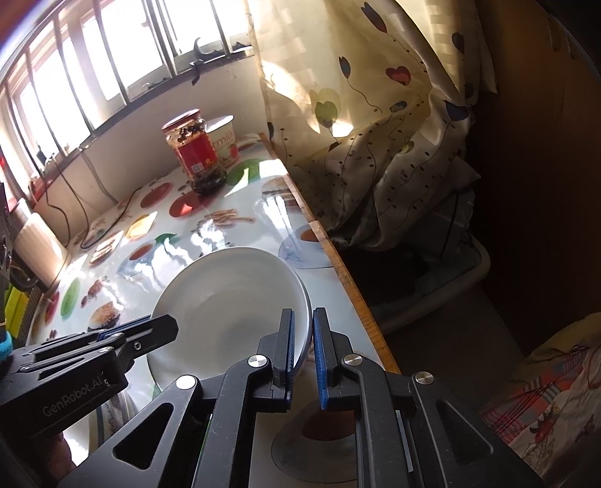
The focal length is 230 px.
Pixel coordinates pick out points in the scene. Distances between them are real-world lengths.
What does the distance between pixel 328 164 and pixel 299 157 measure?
0.068 meters

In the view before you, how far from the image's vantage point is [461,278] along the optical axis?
0.498 m

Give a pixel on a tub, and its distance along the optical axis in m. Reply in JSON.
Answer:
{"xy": [225, 144], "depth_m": 0.370}

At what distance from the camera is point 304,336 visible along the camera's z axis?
0.358 ft

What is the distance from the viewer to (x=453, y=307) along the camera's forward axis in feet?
2.332

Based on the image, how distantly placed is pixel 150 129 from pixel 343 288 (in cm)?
59.1

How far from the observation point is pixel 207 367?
0.448 feet

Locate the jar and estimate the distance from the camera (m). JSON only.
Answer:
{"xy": [195, 151], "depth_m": 0.293}

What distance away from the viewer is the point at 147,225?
34.2 cm

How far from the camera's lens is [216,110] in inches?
17.93

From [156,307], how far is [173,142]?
0.260 m

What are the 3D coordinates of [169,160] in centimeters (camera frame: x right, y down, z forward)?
(-34.3, -24.9, 49.8)

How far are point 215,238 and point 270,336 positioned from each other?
0.200m

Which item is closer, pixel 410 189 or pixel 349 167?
pixel 410 189

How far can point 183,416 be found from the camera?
48 millimetres

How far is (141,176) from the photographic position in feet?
1.633

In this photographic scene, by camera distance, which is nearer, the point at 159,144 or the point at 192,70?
the point at 192,70

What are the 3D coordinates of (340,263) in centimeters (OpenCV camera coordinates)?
(3.5, 0.7, 20.2)

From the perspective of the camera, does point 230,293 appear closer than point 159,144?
Yes
